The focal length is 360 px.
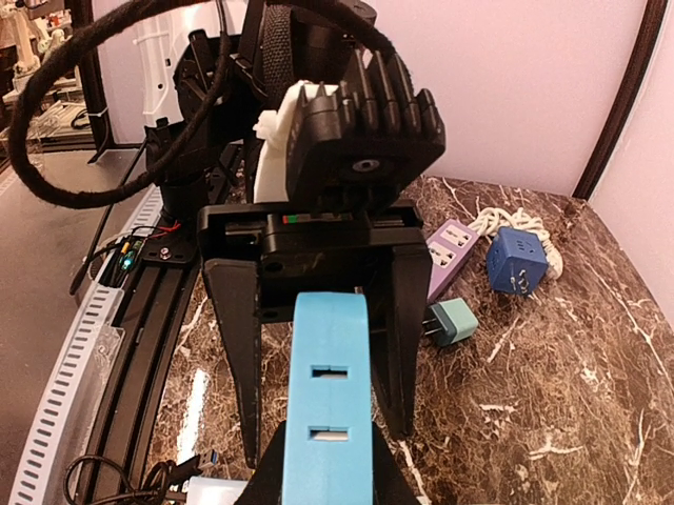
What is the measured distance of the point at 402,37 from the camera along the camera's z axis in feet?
1.624

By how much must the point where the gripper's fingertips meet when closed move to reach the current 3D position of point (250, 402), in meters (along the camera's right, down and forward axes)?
(-0.027, 0.000, 0.023)

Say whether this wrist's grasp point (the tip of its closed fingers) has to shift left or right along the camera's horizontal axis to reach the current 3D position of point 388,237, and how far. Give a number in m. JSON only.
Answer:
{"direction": "right", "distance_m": 0.024}

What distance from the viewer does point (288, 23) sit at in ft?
0.428

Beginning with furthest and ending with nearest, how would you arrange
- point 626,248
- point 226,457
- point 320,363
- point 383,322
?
point 626,248 > point 226,457 > point 383,322 > point 320,363

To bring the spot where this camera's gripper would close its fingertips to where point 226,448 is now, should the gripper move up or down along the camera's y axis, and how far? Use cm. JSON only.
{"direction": "down", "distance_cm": 11.0}

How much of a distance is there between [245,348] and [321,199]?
0.058m

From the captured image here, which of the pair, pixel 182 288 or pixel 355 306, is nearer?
pixel 355 306

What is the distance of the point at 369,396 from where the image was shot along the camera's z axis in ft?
0.220

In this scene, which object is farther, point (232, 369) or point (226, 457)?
point (226, 457)

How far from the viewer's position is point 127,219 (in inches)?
17.91

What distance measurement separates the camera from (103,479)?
220 millimetres

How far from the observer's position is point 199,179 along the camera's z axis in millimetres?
432

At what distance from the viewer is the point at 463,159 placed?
2.128 feet

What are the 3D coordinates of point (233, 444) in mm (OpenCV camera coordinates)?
(-78, 159, 265)

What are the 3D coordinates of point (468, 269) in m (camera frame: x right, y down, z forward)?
(0.182, 0.021, 0.443)

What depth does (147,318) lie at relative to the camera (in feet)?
1.140

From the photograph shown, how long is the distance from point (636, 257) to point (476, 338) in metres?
0.457

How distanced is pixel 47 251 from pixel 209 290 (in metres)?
0.430

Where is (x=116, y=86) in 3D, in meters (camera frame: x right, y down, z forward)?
(-0.386, -0.305, 0.535)

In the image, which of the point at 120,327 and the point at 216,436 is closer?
the point at 216,436

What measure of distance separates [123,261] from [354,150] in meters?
0.403

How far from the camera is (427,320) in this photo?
0.360 m

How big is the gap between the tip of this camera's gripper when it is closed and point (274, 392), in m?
0.229

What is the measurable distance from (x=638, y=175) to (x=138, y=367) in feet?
2.799

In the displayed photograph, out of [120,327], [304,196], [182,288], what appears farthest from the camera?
[182,288]

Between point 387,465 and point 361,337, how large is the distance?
30 mm
